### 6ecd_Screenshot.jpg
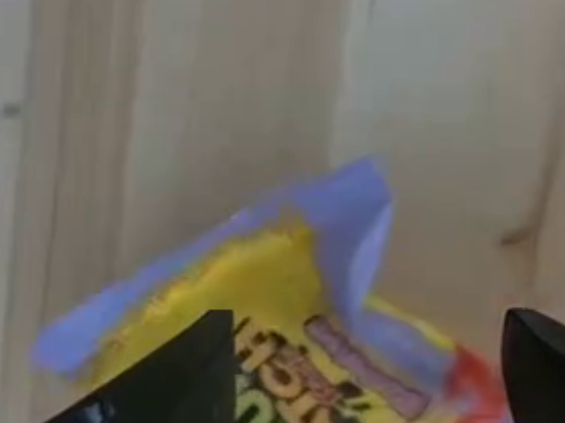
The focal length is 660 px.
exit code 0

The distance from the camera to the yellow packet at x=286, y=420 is 119 millimetres.
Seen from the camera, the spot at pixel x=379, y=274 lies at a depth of 136 millimetres.
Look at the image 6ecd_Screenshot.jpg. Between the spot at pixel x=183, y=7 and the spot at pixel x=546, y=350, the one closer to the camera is the spot at pixel x=546, y=350.
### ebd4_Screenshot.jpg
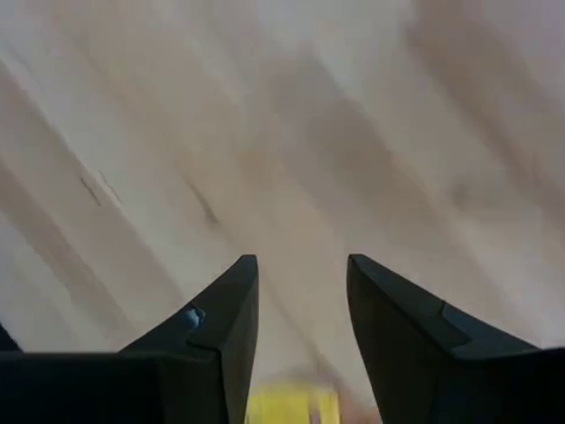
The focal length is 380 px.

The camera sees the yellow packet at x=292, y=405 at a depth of 205 millimetres.
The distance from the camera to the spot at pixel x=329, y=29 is 163 millimetres.
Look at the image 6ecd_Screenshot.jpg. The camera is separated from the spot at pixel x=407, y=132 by 134 millimetres.
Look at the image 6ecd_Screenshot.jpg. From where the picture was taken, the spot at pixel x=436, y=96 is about 133 millimetres away.
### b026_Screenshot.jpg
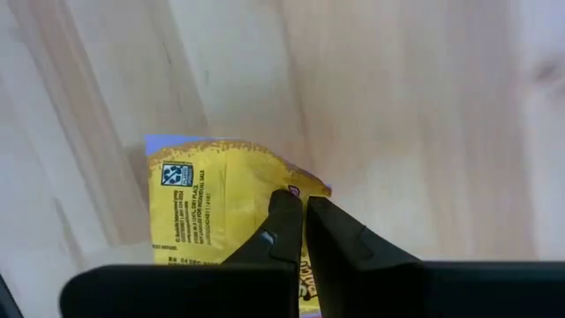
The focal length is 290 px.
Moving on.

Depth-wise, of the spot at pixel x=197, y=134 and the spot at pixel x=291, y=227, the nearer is the spot at pixel x=291, y=227.
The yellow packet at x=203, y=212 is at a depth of 116 millimetres.
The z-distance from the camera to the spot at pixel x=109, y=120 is 131 millimetres.
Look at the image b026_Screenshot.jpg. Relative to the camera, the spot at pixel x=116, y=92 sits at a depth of 128 millimetres.
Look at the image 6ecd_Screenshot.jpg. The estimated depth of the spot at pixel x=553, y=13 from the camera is 128 millimetres.
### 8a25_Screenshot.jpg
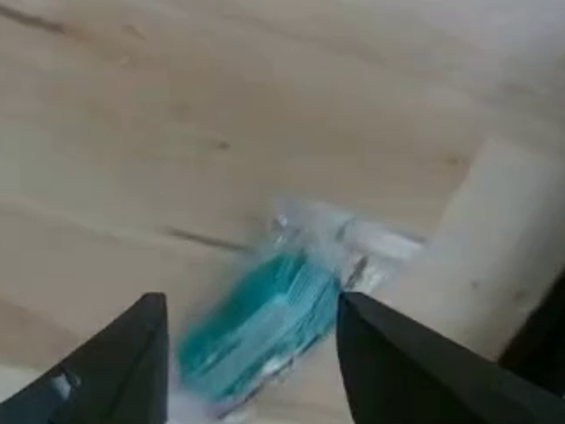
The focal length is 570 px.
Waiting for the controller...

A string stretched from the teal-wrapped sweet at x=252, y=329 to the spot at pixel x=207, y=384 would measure 23 millimetres.
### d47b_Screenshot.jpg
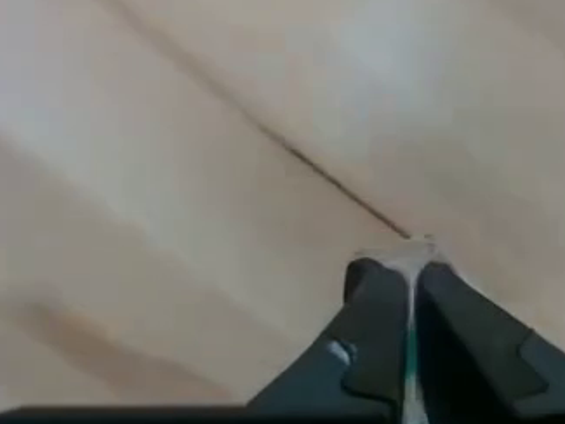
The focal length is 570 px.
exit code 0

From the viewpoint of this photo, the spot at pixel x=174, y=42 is 124 millimetres away.
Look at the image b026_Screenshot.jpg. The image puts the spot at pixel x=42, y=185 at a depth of 142 millimetres.
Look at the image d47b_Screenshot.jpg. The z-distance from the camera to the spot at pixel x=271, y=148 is 125 millimetres.
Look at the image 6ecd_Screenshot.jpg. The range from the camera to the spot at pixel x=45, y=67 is 147 millimetres.
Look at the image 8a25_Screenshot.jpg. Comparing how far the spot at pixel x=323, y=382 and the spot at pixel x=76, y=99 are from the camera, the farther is the spot at pixel x=323, y=382.
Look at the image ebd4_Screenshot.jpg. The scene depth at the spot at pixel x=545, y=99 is 149 millimetres.
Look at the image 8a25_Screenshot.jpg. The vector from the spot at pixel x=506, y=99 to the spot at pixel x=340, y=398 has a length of 90 millimetres.
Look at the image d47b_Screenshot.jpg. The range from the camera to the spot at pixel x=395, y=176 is 119 millimetres.
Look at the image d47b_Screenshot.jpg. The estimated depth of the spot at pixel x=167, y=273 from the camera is 142 millimetres.
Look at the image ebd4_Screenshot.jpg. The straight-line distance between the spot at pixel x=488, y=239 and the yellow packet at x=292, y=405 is 130 millimetres.
